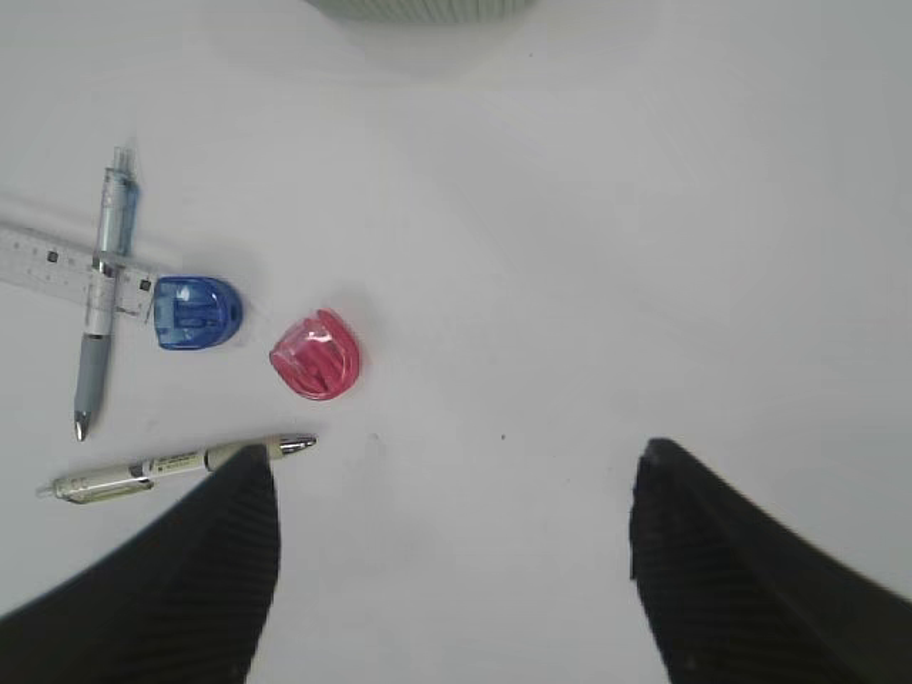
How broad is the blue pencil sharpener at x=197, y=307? 1.6 inches.
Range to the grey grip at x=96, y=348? 14.0 inches.
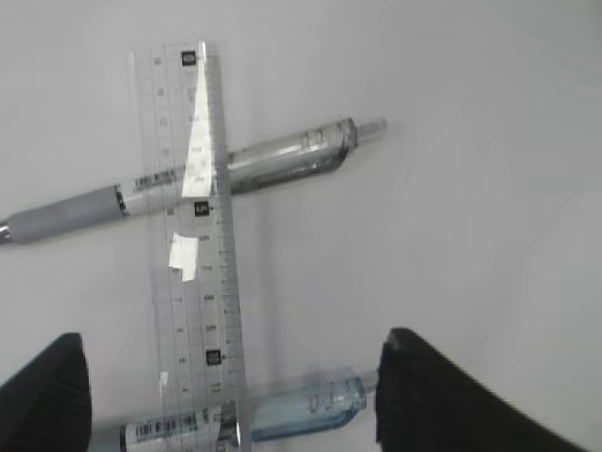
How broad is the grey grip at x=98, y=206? 0.4 inches.
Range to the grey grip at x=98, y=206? 7.7 inches.
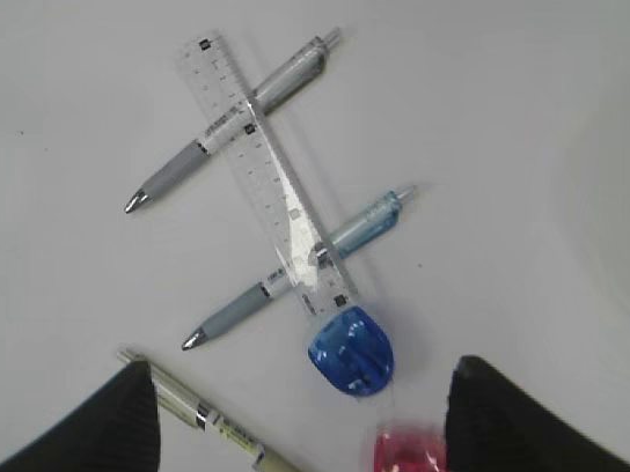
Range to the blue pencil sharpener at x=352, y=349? 11.2 inches.
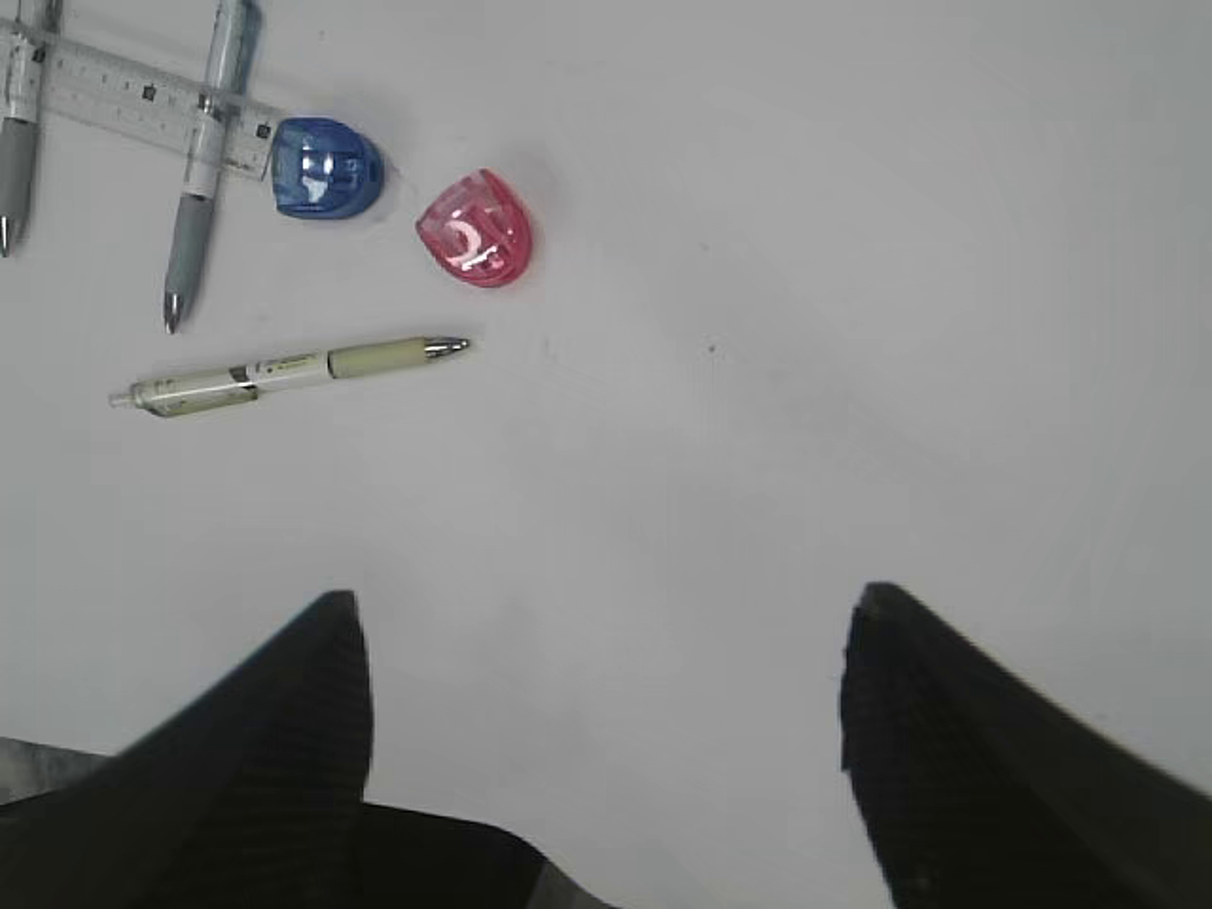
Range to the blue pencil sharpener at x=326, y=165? 13.9 inches.
